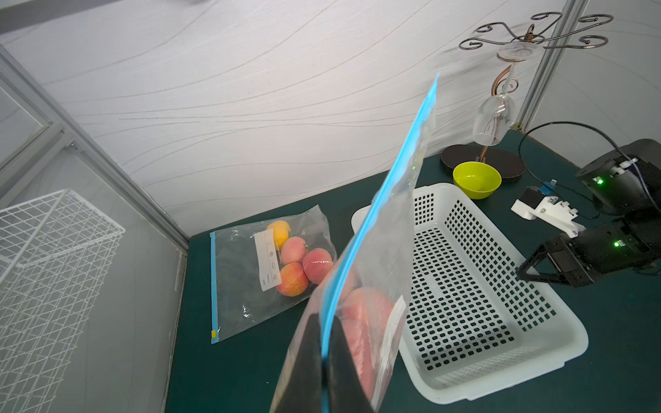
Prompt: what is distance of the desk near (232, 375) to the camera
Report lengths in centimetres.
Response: 46.0 cm

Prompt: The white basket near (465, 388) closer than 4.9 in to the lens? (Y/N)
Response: N

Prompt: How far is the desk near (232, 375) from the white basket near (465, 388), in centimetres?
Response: 41.2 cm

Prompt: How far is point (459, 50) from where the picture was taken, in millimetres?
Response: 595 mm

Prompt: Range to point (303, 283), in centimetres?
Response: 52.2 cm

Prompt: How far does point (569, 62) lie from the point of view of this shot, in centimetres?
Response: 65.3 cm

